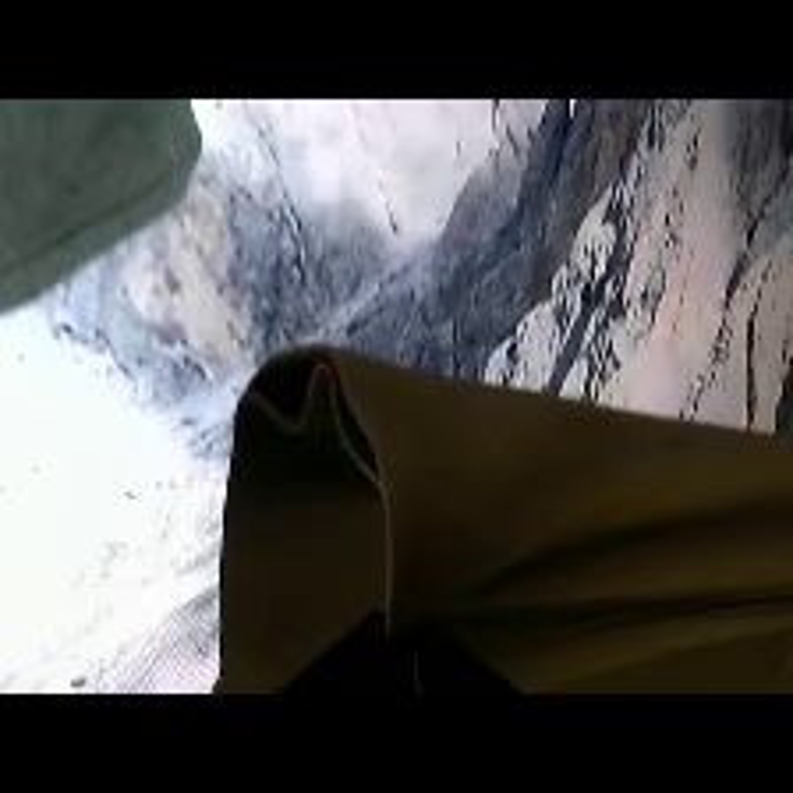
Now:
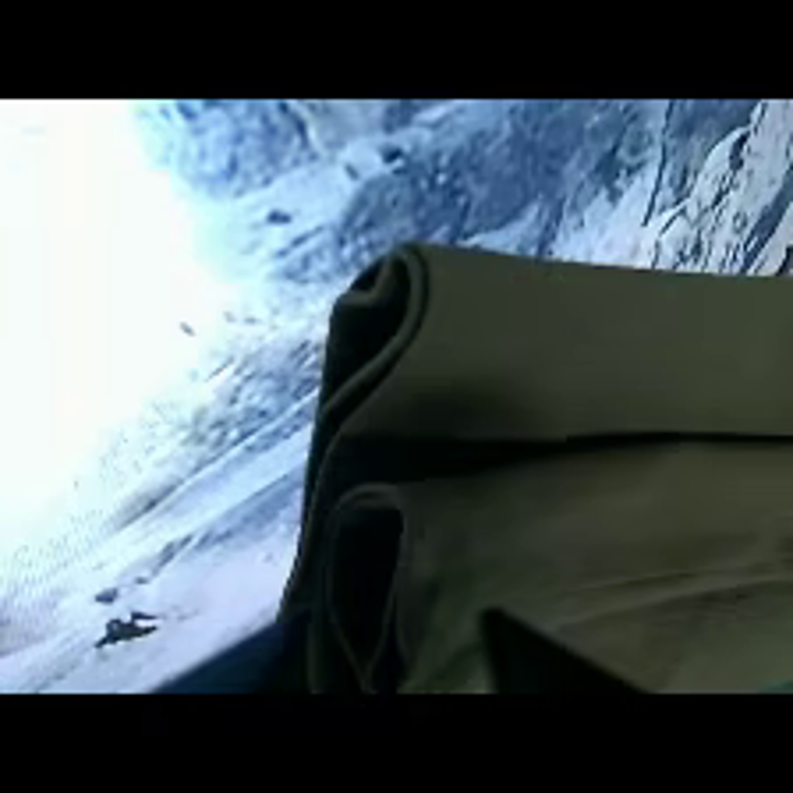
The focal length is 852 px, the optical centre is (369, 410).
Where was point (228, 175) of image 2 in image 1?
[181, 353]
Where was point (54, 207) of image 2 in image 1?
[72, 381]
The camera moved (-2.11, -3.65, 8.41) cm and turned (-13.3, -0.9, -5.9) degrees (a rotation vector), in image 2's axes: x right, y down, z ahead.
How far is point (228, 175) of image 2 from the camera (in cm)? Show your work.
Match in image 1: (181, 353)
Lens distortion: small
Corrected for the turn = (181, 353) rotated by (13.3, 0.9, 5.9) degrees = (204, 129)
Shift in y = 129 − 175 = -46 px
Pixels from centre = 129 − 410 = -281 px
Depth = (focal length × move down − pixels from centre × move ahead) / shift = (852 × (-3.65) − (-281) × 8.41) / (-46) = (-3109.8 − (-2363.21)) / (-46) = -746.59 / (-46) = 16.2 cm
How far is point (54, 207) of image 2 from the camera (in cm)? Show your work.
Match in image 1: (72, 381)
Lens distortion: small
Corrected for the turn = (72, 381) rotated by (13.3, 0.9, 5.9) degrees = (91, 147)
Shift in y = 147 − 207 = -60 px
Pixels from centre = 147 − 410 = -263 px
Depth = (focal length × move down − pixels from centre × move ahead) / shift = (852 × (-3.65) − (-263) × 8.41) / (-60) = (-3109.8 − (-2211.83)) / (-60) = -897.97 / (-60) = 15.0 cm
